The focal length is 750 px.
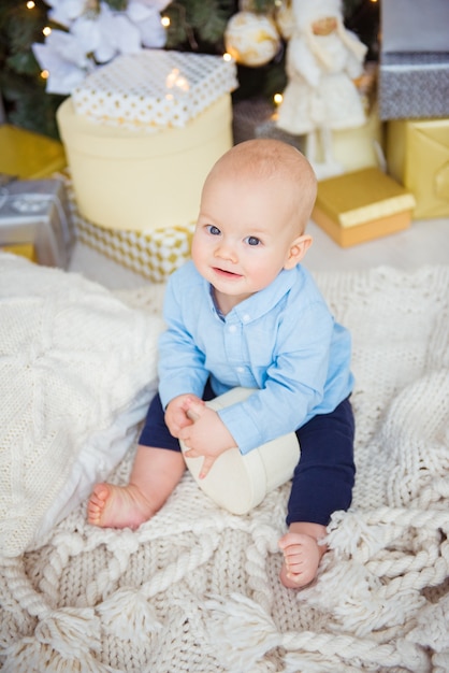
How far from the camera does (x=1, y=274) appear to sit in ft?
3.71

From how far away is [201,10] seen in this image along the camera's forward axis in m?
1.71

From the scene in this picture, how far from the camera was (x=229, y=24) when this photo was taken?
171cm

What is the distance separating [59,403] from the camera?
3.29 feet

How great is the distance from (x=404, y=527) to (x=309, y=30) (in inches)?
45.7

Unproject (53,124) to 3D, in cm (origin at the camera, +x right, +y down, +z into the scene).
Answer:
(-46, -57, 200)

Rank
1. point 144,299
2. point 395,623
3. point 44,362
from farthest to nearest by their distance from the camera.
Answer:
1. point 144,299
2. point 44,362
3. point 395,623

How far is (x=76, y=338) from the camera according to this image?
1056 mm

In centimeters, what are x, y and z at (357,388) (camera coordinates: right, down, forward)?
(21, 8, 121)

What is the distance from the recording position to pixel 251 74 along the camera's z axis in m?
2.02

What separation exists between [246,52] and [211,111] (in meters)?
0.24

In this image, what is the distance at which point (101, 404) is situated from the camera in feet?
3.45

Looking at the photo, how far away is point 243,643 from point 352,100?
1301 millimetres

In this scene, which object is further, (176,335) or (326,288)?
(326,288)

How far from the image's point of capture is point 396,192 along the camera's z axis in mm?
1702

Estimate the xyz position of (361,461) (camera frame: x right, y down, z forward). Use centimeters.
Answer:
(20, 18, 108)

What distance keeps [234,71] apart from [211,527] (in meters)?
1.05

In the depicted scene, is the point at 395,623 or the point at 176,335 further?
the point at 176,335

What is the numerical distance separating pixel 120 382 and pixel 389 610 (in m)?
0.48

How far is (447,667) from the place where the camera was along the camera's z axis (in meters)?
0.77

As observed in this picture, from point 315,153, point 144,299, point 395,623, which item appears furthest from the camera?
point 315,153

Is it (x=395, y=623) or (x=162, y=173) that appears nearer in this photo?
(x=395, y=623)

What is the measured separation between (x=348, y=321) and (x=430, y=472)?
417 millimetres
